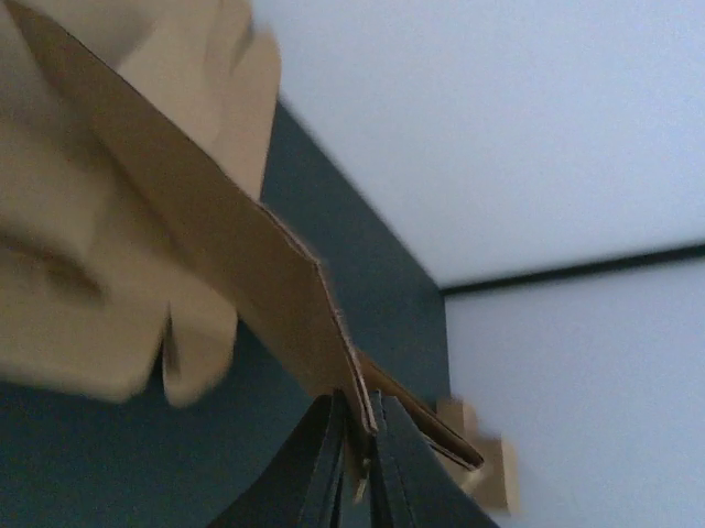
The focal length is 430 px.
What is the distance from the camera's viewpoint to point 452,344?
0.97 m

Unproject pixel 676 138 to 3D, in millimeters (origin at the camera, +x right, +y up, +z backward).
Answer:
(432, 173, -573)

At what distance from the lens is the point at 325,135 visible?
60.2 centimetres

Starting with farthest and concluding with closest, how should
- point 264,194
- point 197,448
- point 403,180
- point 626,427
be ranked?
point 626,427 > point 403,180 > point 264,194 > point 197,448

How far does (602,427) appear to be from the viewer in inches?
30.70

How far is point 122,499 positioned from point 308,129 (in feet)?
1.47

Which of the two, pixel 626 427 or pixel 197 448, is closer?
pixel 197 448

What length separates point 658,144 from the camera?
0.59 metres

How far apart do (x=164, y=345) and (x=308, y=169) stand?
31.0cm

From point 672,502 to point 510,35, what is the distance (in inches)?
29.83

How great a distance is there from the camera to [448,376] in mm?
906

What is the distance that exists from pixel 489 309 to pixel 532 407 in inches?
8.82

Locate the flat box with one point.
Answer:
(220, 237)

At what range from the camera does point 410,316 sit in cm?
76.9

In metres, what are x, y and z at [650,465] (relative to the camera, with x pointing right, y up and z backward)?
(0.503, -0.337, -0.726)

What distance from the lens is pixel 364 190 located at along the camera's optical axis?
71.0 centimetres

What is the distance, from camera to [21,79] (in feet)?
0.71
